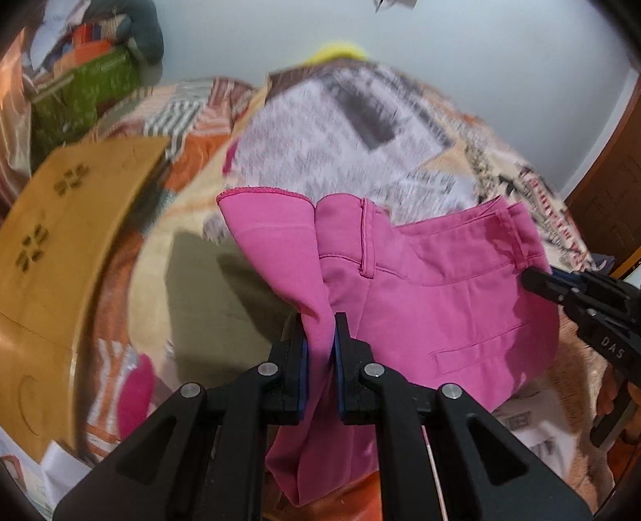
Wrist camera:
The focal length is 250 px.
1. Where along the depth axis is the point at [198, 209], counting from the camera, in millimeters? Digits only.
239
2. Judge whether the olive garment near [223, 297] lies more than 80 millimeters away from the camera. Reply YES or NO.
YES
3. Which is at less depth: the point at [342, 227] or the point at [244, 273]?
point at [342, 227]
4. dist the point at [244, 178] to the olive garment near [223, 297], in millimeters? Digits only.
155
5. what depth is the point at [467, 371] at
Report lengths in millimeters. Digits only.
123
